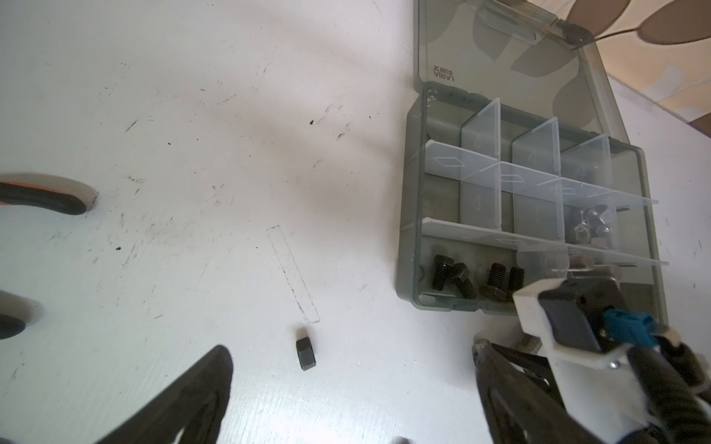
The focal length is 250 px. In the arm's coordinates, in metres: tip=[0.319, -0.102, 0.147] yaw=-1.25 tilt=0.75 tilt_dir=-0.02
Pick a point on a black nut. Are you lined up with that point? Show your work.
Black nut: at (306, 353)
Where the gripper would land if lowered straight down: (310, 316)
Error right in the image ≈ -0.004 m
Error up in the image ≈ -0.025 m
Image right, in the arm's axes = (cos(yaw), sin(yaw)) = (cos(-1.25), sin(-1.25)) = (0.315, -0.949)
Image up, in the arm's axes = (-sin(yaw), cos(yaw)) = (0.949, 0.315)
Move = error right * image right + error up * image up = -0.004 * (0.315, -0.949) + (-0.025) * (0.949, 0.315) = (-0.025, -0.004) m
Goal = tip + move = (0.319, -0.102) + (-0.025, -0.004) = (0.294, -0.106) m
Distance to move = sqrt((-0.025)^2 + (-0.004)^2) = 0.025 m
Lined up (within 0.02 m)? 0.025 >= 0.02, so no
